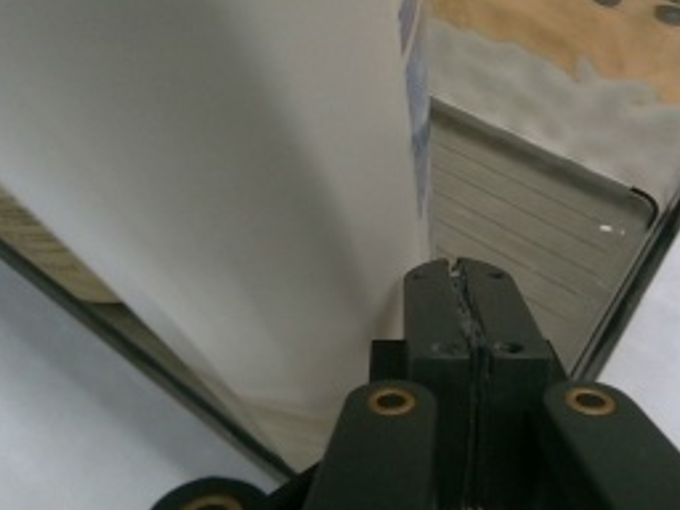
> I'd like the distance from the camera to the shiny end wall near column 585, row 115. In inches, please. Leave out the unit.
7.6
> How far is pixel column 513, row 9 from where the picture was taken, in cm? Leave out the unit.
18.1
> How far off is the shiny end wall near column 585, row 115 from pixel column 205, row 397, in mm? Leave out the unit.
156
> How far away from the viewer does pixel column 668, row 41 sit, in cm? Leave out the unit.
15.5
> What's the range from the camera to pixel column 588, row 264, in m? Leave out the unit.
0.190
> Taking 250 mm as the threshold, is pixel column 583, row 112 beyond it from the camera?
no
